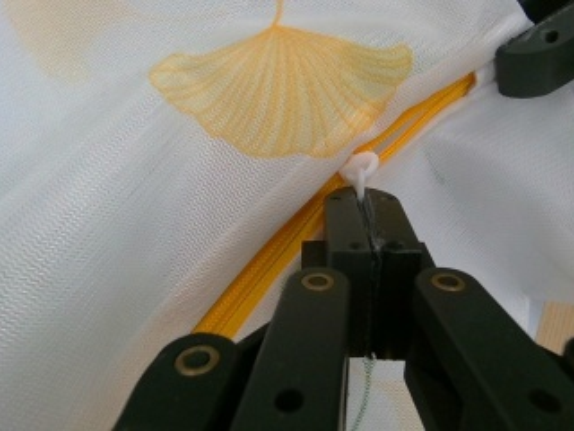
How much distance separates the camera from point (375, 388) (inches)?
4.4
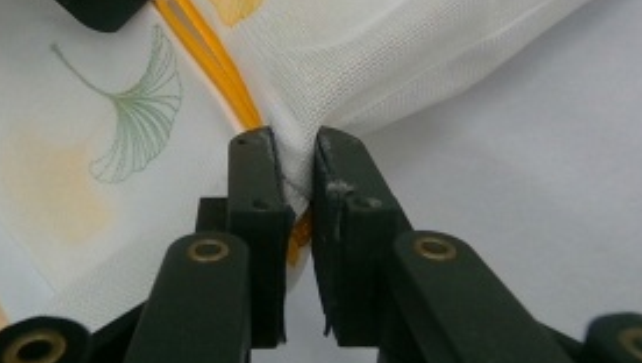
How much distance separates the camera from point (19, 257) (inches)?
6.5
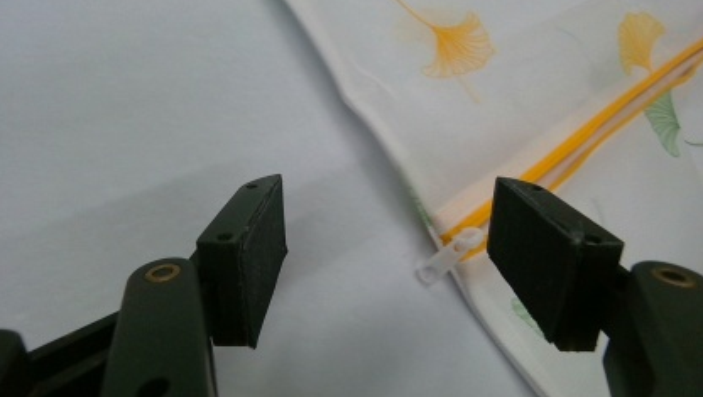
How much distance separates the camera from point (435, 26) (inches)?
7.4
